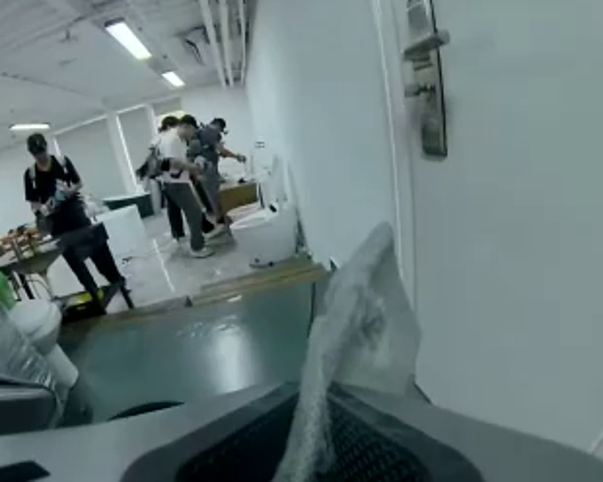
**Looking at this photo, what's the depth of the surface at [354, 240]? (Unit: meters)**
Around 1.32 m.

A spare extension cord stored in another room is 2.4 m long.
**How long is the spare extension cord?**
The spare extension cord is 2.4 m long.

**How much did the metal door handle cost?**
Can't tell from the photo.

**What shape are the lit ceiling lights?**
The lit ceiling lights are long, narrow rectangles.

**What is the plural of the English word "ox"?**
Oxen

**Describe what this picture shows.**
A tilted view of a bright indoor room with several people standing among tables and equipment, a white door with a metal handle on the right, and part of a gripper at the bottom.

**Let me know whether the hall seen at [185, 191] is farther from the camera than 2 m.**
yes

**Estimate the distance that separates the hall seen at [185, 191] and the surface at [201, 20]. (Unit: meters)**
Close to 2.19 m.

